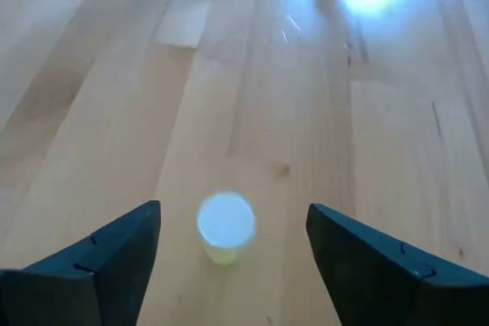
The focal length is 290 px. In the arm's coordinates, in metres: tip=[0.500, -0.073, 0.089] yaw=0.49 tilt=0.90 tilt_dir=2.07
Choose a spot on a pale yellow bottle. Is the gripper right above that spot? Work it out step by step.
Pale yellow bottle: pixel (226, 218)
Going straight down, the gripper lands at: (230, 240)
Gap right in the image ≈ -0.002 m
Gap up in the image ≈ 0.010 m
Image right, in the arm's axes = (cos(yaw), sin(yaw)) = (cos(0.49), sin(0.49)) = (0.882, 0.471)
Image up, in the arm's axes = (-sin(yaw), cos(yaw)) = (-0.471, 0.882)
Move = gap right × image right + gap up × image up = -0.002 × (0.882, 0.471) + 0.010 × (-0.471, 0.882) = (-0.006, 0.008) m
Target = tip + move = (0.500, -0.073) + (-0.006, 0.008) = (0.494, -0.065) m
Distance to move = √((-0.006)² + 0.008²) = 0.010 m
Lined up (within 0.02 m)? 0.010 < 0.02, so yes
